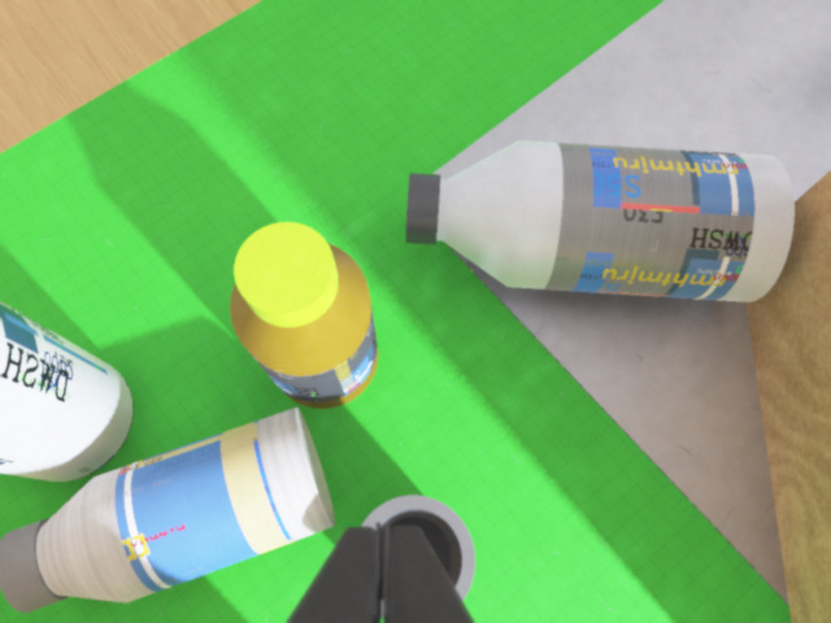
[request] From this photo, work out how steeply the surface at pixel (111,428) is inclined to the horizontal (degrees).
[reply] about 90°
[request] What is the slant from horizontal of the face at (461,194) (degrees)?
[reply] about 32°
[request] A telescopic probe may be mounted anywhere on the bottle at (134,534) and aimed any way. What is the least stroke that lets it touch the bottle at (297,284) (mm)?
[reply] about 5 millimetres
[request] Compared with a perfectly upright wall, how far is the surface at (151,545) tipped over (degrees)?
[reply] about 65°
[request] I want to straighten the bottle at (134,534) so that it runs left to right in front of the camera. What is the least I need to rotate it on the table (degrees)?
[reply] about 20°
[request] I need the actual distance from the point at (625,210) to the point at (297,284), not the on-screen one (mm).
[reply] about 130 millimetres
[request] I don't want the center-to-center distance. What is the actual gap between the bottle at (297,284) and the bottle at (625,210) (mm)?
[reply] about 31 millimetres
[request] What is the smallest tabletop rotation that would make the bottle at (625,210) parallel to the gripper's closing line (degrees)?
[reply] about 5°
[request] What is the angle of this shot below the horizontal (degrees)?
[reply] about 71°
